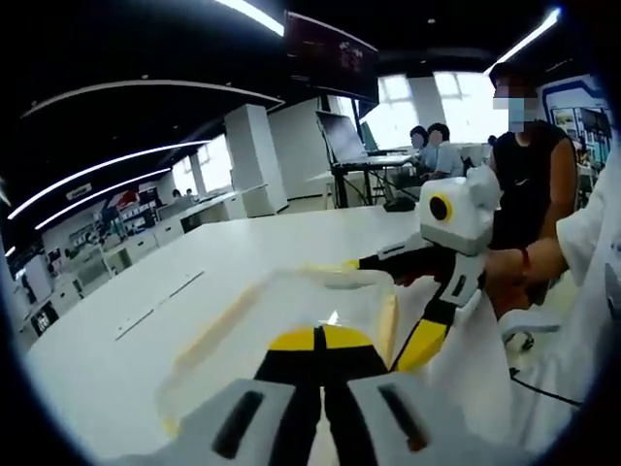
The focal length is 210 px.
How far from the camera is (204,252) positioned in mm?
599

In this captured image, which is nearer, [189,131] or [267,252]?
[267,252]

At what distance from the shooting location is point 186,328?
25.4cm

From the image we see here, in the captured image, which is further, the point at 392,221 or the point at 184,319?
the point at 392,221

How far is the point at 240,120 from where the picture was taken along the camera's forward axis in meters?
3.75

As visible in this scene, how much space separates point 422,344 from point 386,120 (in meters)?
4.44

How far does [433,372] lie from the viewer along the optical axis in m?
0.13

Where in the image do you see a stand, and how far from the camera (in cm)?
(344, 135), 82.3 cm

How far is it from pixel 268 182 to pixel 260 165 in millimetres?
386

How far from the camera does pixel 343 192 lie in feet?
3.14

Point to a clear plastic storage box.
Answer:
(292,296)

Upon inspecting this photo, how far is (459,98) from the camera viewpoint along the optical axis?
8.927 feet

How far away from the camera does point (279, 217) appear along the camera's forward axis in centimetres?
80.6

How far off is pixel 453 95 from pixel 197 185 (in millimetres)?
6814

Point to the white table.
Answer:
(126, 340)

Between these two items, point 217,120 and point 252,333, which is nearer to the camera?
point 252,333

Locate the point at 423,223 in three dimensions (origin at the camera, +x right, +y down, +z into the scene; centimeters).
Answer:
(11.0, -0.8, 18.9)

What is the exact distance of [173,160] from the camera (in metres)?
4.80

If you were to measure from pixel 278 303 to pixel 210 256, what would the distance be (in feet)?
1.21

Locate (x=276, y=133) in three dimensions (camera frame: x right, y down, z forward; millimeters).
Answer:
(-979, -2439, 4599)
